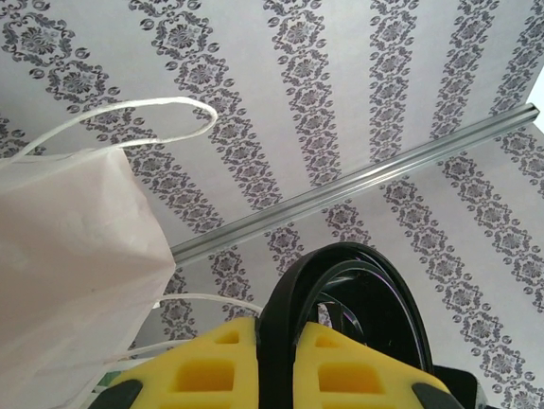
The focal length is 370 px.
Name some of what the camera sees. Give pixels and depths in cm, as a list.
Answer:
- white bag [53,288]: 30.8 cm

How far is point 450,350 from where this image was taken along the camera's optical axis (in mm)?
651

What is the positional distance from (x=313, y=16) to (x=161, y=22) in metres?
0.185

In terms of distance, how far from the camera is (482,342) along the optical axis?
64.8cm

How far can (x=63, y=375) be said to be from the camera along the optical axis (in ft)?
0.618

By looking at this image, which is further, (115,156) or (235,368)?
(115,156)

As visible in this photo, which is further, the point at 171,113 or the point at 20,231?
the point at 171,113

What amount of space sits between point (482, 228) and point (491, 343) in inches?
8.47

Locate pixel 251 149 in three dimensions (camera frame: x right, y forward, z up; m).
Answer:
(-0.035, 0.634, 0.094)

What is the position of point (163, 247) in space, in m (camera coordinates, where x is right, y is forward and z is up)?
(-0.094, 0.324, -0.037)

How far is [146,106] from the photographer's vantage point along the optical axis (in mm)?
492

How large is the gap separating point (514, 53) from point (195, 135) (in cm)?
57.5

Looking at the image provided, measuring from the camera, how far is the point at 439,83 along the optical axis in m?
0.650

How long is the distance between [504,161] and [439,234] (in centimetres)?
22.0

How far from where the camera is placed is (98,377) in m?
0.183

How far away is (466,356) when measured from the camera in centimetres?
64.4

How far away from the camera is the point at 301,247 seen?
78.6cm
